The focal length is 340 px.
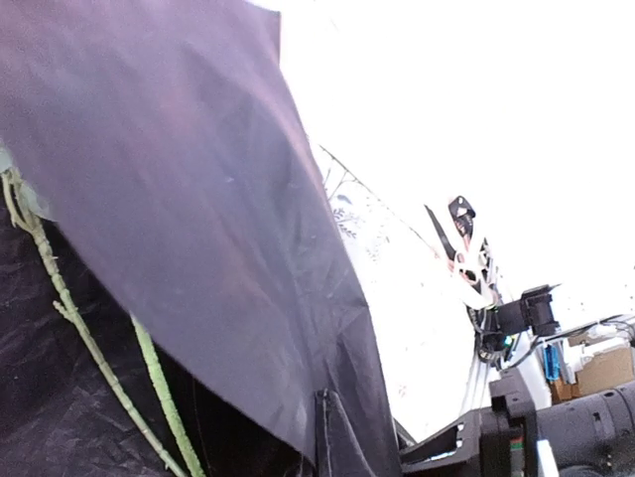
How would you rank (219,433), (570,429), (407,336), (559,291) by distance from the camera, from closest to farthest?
(570,429) → (219,433) → (407,336) → (559,291)

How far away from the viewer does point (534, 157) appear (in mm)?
593

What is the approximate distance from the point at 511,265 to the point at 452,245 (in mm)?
301

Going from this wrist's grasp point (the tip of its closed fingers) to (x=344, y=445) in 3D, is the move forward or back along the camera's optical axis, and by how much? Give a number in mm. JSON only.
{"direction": "back", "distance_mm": 30}

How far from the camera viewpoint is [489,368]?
0.485 meters

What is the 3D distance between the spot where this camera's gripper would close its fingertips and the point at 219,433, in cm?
11.0

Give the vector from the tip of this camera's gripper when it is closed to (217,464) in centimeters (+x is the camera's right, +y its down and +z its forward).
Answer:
(-5.6, 8.0, 6.4)

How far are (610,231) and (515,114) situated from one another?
1.149 feet

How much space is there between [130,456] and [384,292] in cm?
28.2

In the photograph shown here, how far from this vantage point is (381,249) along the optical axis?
0.380 m

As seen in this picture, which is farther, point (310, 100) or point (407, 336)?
point (310, 100)

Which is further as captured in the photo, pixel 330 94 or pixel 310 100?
pixel 330 94

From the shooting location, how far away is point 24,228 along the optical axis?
0.137 meters

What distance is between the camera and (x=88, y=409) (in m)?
0.128

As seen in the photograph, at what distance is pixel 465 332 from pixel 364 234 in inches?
9.97

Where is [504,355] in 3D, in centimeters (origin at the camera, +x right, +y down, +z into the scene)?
(36.4, 23.2, 55.1)

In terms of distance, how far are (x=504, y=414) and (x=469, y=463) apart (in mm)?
29

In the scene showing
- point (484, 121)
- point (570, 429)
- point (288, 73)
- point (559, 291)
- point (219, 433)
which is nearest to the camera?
point (570, 429)

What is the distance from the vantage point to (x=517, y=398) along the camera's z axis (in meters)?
0.131

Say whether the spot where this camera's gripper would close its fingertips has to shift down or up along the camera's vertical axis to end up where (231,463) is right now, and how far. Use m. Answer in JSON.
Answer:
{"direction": "down", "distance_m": 0.081}

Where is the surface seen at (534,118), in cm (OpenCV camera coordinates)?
(44.5, -23.3, 56.0)

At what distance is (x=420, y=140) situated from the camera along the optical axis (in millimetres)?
661

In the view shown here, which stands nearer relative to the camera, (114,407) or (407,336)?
(114,407)

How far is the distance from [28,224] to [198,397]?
13.6cm

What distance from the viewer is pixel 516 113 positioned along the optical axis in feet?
1.881

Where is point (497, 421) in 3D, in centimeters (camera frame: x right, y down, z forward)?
(8.7, 8.9, 12.8)

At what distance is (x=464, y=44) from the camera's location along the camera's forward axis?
56.3cm
